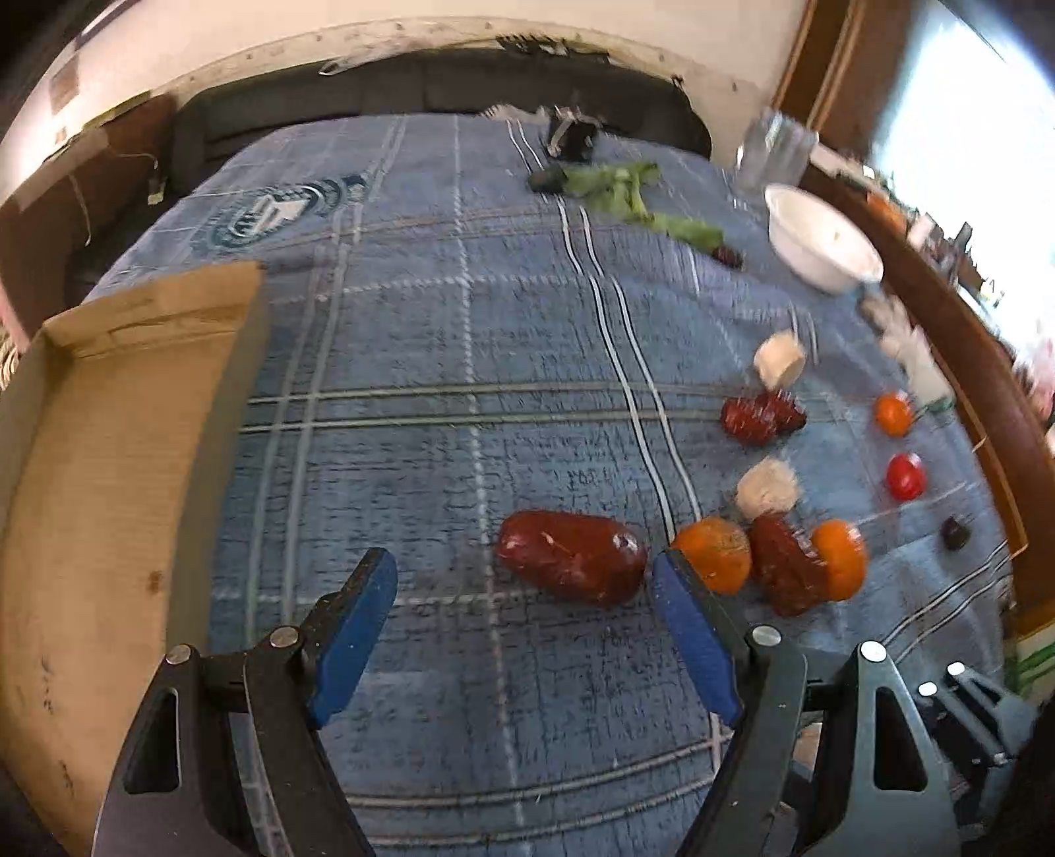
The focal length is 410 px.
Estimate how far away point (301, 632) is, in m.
0.069
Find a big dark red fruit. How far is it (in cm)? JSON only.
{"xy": [573, 558], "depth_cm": 11.3}
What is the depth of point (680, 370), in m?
0.198
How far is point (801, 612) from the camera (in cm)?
12.2
